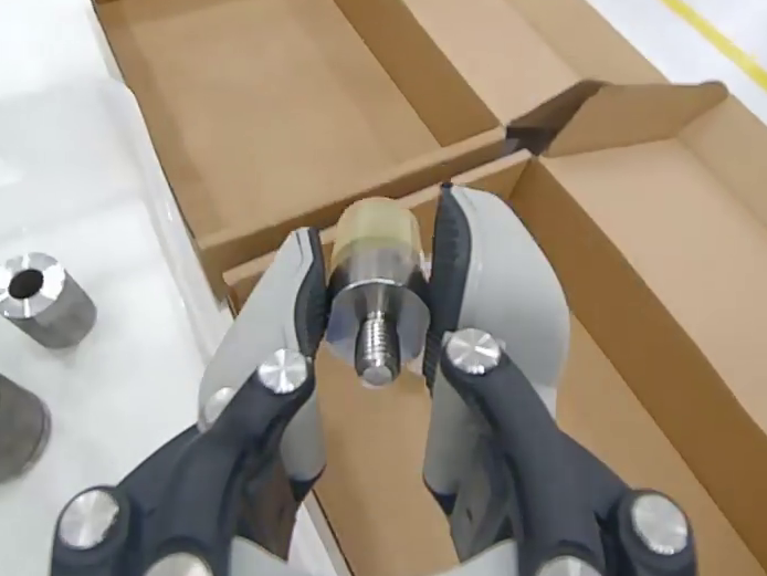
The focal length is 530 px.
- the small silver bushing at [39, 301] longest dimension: 6 cm
